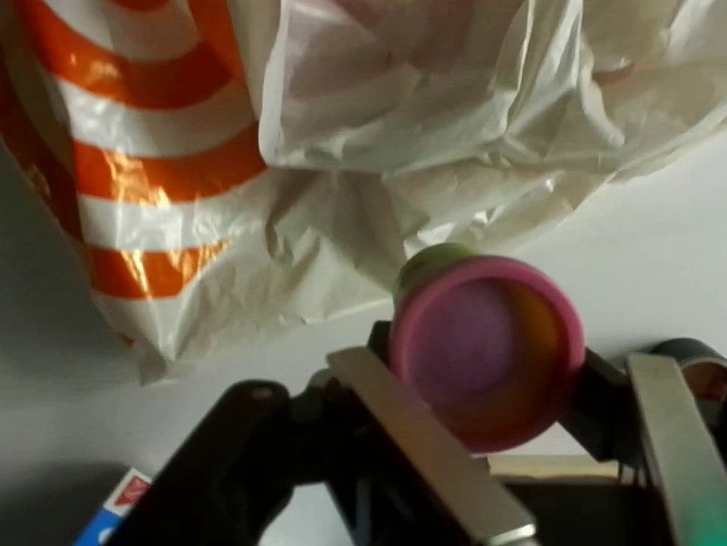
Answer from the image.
Question: How far is pixel [553, 149] from me, looking through this camera?
A. 13.7 cm B. 23.0 cm C. 65.5 cm D. 38.8 cm
Answer: B.

Question: Tell me the distance from the viewpoint to pixel [399, 183].
A. 4.7 cm B. 15.4 cm C. 8.5 cm D. 27.8 cm
Answer: D.

Question: need distance pixel [399, 183] to pixel [553, 149]
A. 4.2 cm B. 7.7 cm
Answer: B.

Question: Checking: how far is pixel [12, 135] from my camera right now?
A. 14.4 cm B. 25.4 cm C. 44.8 cm
Answer: B.

Question: What's the depth to pixel [597, 331]?
A. 16.4 cm B. 23.0 cm C. 32.4 cm
Answer: C.

Question: What's the camera's distance to pixel [127, 459]?
A. 37.9 cm B. 23.6 cm
Answer: A.

Question: In this picture, how far from the camera is pixel [92, 371]?
A. 70.6 cm B. 36.5 cm C. 18.9 cm
Answer: B.

Question: Please report the distance between the lens and pixel [463, 484].
A. 1.8 cm B. 0.8 cm C. 3.9 cm D. 8.3 cm
Answer: D.

